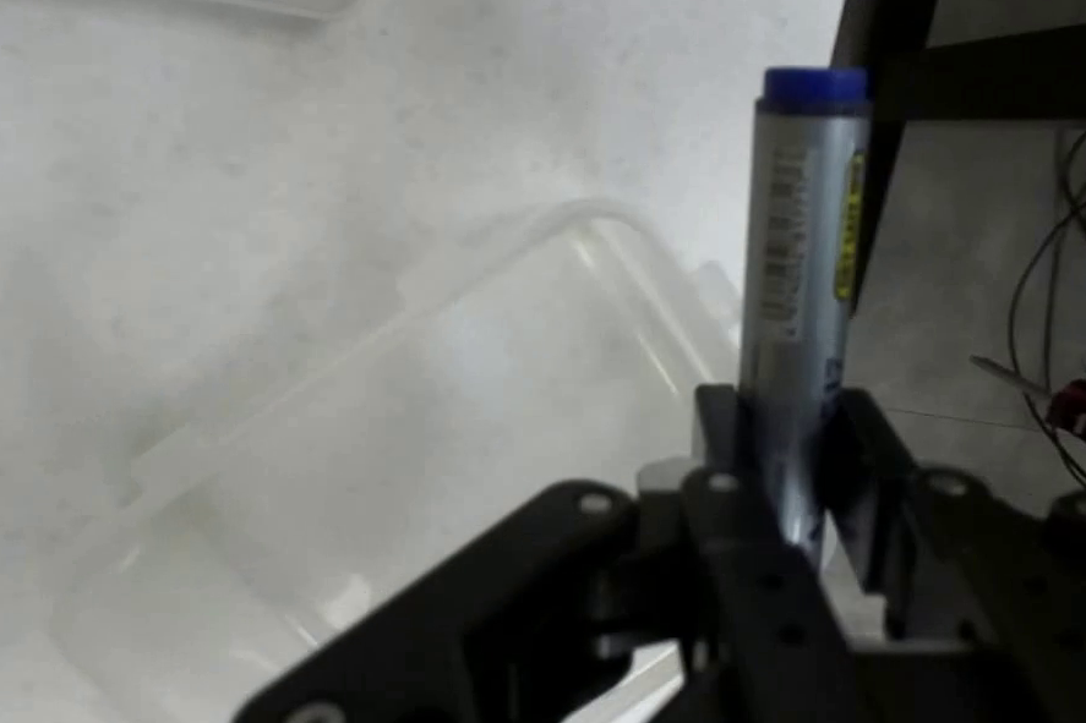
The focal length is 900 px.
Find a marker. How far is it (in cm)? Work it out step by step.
Location: (805, 225)
Opposite edges: (743, 306), (847, 314)
Size in the image = sqrt((847 - 743)**2 + (314 - 306)**2) = 104 px
Real size ~ 1.7 cm
Distance = focal length * real size / size in the image = 900 * 1.7 / 104 = 14.7 cm
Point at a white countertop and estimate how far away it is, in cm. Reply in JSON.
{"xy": [20, 201], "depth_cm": 25.6}
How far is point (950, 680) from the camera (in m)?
0.093
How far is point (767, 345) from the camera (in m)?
0.152
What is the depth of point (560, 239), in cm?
28.3
